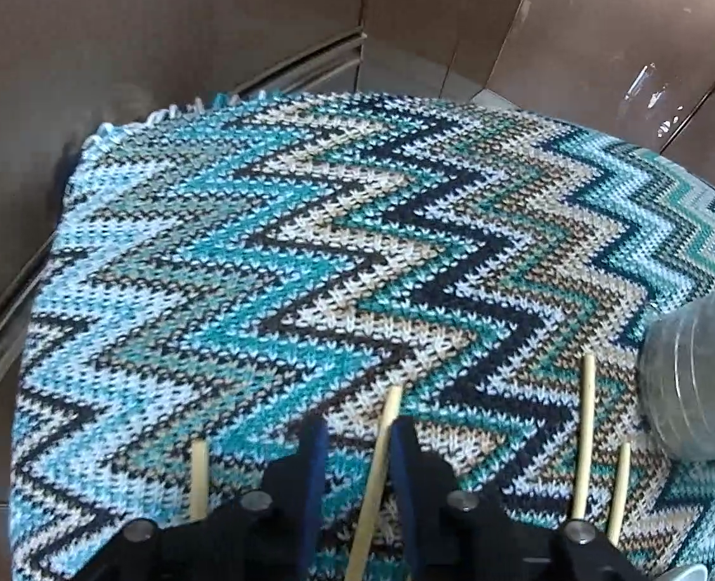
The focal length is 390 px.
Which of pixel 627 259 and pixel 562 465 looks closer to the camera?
pixel 562 465

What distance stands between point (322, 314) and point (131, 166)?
0.13m

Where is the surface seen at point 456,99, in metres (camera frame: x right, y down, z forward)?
(0.205, -0.404, 0.731)

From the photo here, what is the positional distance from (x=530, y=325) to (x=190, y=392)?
13.4 centimetres

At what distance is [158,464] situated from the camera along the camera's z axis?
112 millimetres

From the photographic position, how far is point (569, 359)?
14.3 centimetres

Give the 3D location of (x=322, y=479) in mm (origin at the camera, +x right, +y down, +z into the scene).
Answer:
(-9, 50, 94)

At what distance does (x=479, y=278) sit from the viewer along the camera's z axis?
0.15 m

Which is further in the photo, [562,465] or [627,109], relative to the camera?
[627,109]

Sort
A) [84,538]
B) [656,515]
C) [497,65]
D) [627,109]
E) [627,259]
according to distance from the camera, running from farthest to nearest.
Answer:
1. [497,65]
2. [627,109]
3. [627,259]
4. [656,515]
5. [84,538]

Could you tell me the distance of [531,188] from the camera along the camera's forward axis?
179 millimetres

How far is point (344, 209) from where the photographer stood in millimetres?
163

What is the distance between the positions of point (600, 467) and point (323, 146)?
0.19 m

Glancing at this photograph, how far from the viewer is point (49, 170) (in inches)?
6.27

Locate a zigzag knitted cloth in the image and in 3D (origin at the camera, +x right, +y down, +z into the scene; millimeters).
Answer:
(301,247), at (-22, -17, 153)

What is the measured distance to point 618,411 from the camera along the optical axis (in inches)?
5.33

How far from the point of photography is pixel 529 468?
4.85 inches

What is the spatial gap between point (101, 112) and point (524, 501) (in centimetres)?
28.0
